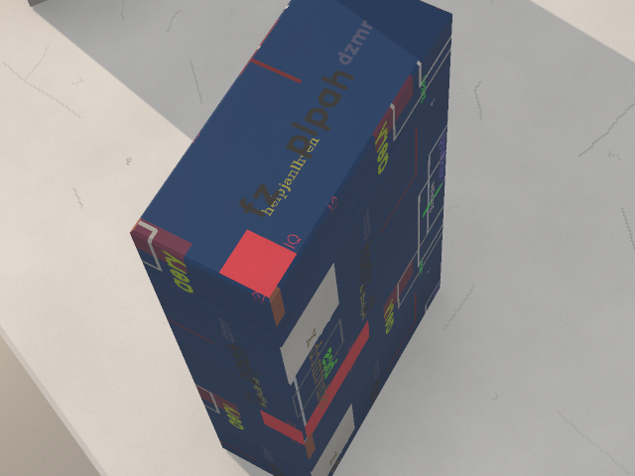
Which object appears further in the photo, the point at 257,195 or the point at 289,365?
the point at 289,365

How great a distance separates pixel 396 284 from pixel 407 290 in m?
0.019

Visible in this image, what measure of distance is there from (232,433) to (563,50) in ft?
0.677

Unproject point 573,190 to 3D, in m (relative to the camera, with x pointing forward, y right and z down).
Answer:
(0.483, 0.095, -0.018)

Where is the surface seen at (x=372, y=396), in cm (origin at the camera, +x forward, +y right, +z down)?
(44.2, 1.9, 5.4)

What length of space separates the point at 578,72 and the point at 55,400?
0.234m

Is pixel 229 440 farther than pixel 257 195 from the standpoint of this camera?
Yes

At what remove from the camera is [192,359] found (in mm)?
366

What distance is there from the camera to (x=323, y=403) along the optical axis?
1.247 ft

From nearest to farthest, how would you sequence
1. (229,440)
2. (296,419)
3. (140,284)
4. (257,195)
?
(257,195), (296,419), (229,440), (140,284)

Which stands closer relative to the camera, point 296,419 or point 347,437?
point 296,419

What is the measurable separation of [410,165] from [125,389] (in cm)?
16.1

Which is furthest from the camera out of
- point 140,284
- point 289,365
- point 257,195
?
point 140,284

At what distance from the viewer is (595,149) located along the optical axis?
0.490 metres

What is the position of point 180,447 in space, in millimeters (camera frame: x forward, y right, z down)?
(448, -47, 72)

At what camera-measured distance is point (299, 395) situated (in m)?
0.349

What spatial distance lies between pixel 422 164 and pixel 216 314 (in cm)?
7.9

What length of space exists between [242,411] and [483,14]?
214mm

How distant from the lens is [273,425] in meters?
0.382

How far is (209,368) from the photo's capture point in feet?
1.197

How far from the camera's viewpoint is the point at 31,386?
1.454m

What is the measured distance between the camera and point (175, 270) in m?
0.305

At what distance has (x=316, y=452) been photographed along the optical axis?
0.400m
